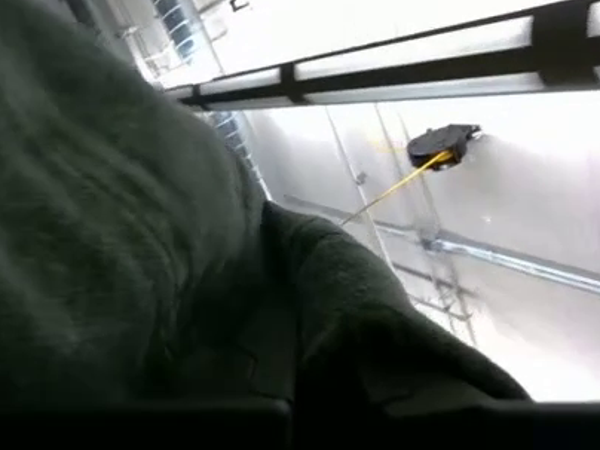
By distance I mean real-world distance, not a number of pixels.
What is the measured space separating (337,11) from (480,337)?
253.3 centimetres

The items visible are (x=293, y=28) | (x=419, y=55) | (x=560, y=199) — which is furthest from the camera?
(x=293, y=28)

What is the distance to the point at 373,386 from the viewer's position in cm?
6.3

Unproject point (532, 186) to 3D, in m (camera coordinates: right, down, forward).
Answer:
(1.216, -0.205, 2.651)

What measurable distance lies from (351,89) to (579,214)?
142.2 centimetres

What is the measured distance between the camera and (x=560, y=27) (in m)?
1.142

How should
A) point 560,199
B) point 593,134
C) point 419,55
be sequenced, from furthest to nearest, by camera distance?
point 560,199, point 593,134, point 419,55

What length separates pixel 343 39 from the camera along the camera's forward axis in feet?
9.764

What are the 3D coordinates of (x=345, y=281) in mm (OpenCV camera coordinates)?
(8, 11, 92)

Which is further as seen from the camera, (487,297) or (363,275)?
(487,297)

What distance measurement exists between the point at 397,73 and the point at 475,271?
2061 millimetres

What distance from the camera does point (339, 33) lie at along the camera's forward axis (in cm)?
298.5

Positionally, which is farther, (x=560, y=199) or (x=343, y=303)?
(x=560, y=199)

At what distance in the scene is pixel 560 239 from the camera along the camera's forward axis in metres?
2.707

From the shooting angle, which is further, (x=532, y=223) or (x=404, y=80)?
(x=532, y=223)

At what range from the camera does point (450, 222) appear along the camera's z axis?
3302 mm

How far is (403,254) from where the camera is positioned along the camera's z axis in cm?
387.2

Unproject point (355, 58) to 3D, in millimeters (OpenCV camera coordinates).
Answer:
(207, -638, 1854)

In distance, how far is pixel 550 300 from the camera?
2971 mm

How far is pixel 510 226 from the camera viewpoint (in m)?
2.925

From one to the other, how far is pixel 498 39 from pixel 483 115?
1.415 meters

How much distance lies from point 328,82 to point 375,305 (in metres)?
2.035

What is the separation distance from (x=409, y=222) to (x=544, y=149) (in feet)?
4.091
